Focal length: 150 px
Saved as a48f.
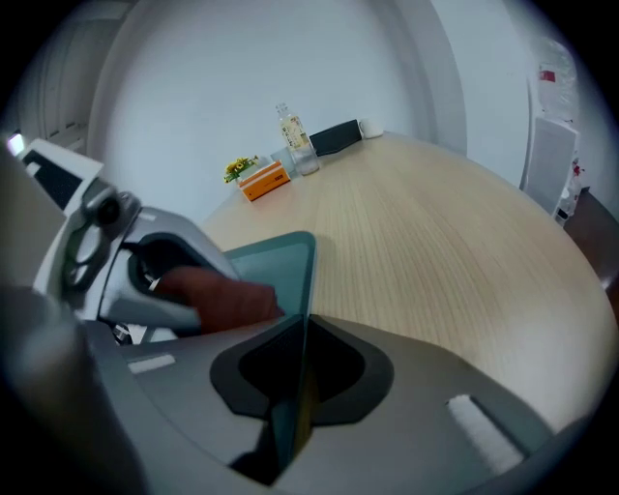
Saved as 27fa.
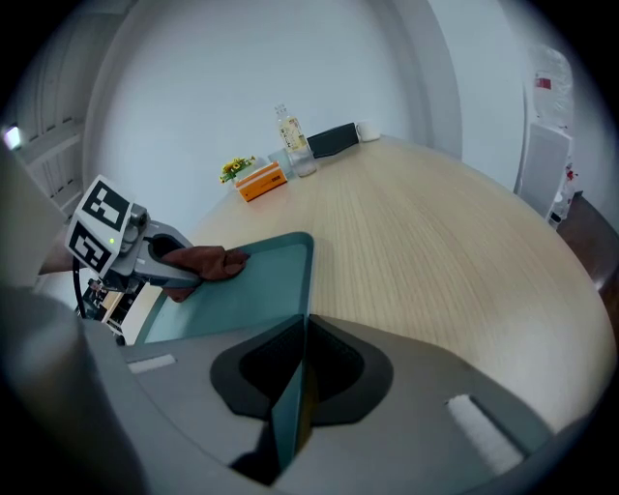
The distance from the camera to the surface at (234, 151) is 76 cm.
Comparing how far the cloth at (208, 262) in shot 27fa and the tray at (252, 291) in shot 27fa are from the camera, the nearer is the tray.
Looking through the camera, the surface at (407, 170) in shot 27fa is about 24 cm away.
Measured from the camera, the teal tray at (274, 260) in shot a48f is 18 cm away.
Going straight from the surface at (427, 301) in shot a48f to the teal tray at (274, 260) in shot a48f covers 16 cm.
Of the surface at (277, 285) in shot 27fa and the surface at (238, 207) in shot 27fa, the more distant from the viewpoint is the surface at (238, 207) in shot 27fa.
